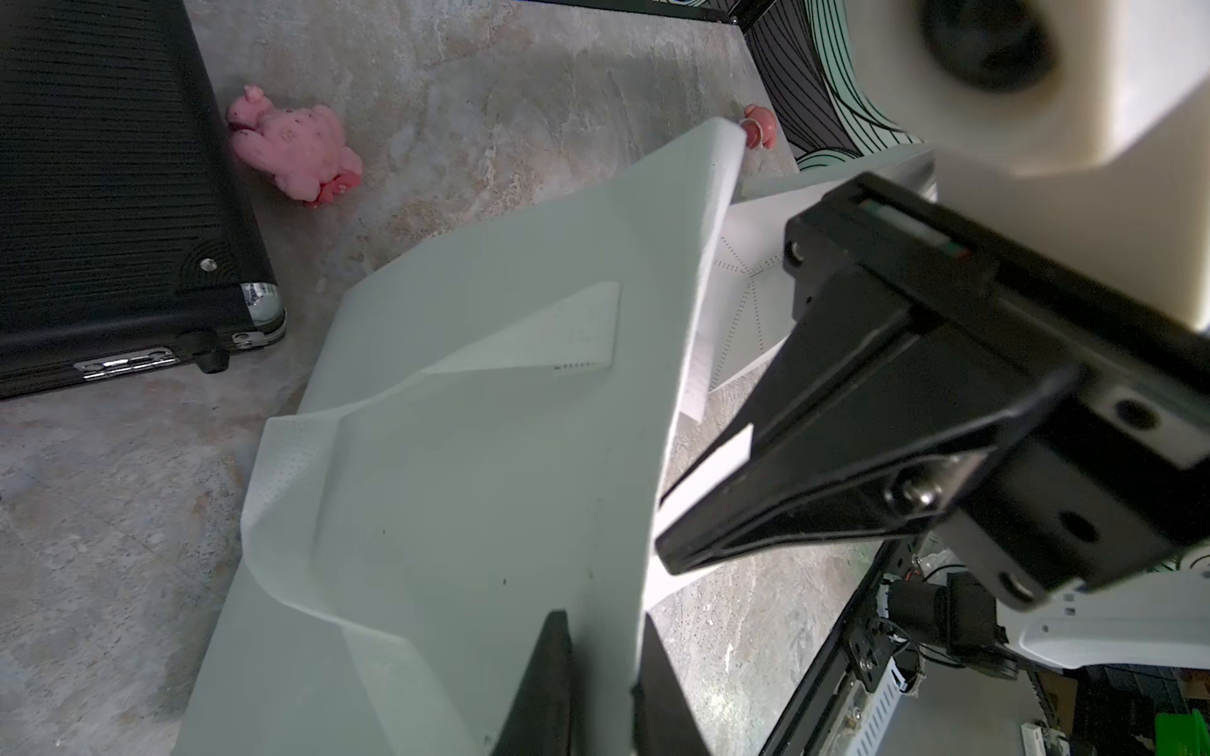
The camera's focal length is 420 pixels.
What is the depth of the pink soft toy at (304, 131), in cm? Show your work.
Physical size ≈ 5.7 cm
Opposite edges: (269, 176), (325, 105)
Size in pixels = √((325 − 269)² + (176 − 105)²) = 90 px
Distance = focal length × physical size ÷ size in pixels = 420 × 5.7 ÷ 90 = 26.6 cm
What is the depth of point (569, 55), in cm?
43.2
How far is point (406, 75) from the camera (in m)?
0.34
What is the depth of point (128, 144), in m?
0.20
